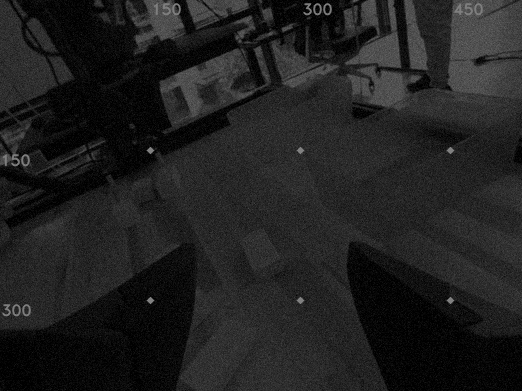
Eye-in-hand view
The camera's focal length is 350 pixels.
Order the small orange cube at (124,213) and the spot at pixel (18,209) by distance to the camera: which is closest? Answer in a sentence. Between the small orange cube at (124,213) and the spot at pixel (18,209), the one more in the foreground is the small orange cube at (124,213).
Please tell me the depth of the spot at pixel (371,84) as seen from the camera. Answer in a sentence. Along the camera's viewing axis, the spot at pixel (371,84) is 330.3 centimetres out.
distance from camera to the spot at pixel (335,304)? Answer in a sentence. The distance between the lens and the spot at pixel (335,304) is 29.7 centimetres.
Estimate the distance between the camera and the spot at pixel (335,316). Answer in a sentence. The range from the camera to the spot at pixel (335,316) is 28.7 centimetres.
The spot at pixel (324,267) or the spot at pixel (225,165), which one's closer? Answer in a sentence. Between the spot at pixel (324,267) and the spot at pixel (225,165), the nearer to the camera turns out to be the spot at pixel (324,267).
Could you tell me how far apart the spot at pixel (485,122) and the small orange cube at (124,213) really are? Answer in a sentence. distance from the spot at pixel (485,122) to the small orange cube at (124,213) is roughly 46.6 centimetres
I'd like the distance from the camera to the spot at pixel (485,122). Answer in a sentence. The spot at pixel (485,122) appears at a camera distance of 38.5 centimetres.
